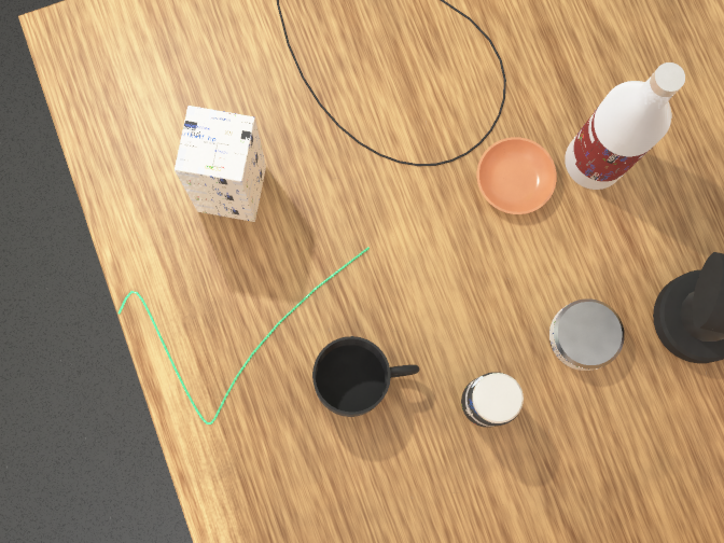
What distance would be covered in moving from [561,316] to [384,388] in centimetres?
23.1

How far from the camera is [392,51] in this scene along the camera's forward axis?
136.1 cm

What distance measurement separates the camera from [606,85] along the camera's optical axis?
1361 millimetres

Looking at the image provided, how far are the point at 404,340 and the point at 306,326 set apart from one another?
0.12 m

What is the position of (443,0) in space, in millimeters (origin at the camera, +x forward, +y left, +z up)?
(1371, -106, 352)

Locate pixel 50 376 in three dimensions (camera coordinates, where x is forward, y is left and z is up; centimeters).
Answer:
(201.0, 60.1, -20.3)

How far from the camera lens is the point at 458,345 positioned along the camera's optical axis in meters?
1.30

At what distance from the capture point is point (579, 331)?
127.0 centimetres

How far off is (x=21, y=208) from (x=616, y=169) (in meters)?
1.27

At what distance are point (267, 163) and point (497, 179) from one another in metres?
0.29

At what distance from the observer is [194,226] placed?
131.5 cm

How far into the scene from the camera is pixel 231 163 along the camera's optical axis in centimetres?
112.4

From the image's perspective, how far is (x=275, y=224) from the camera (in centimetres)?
131.8

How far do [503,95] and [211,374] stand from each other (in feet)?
1.68

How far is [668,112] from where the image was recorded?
3.725 ft

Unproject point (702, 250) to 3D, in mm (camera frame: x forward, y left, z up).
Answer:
(1328, -425, 26)

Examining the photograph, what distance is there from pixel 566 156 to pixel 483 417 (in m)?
0.36

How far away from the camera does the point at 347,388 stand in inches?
50.46
